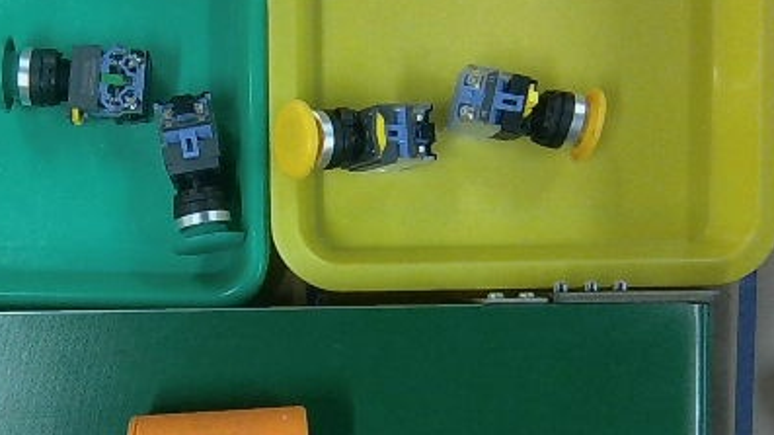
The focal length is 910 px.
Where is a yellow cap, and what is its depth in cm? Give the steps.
Pixel: (295, 131)
Edges: (298, 100), (298, 178)
Apparent size = 178 − 100 = 78 px
Actual size ≈ 3.7 cm
Distance = focal length × actual size ÷ apparent size = 910 × 3.7 ÷ 78 = 43.2 cm
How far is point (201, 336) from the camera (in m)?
0.433
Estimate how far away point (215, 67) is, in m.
0.491
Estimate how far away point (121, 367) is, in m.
0.434
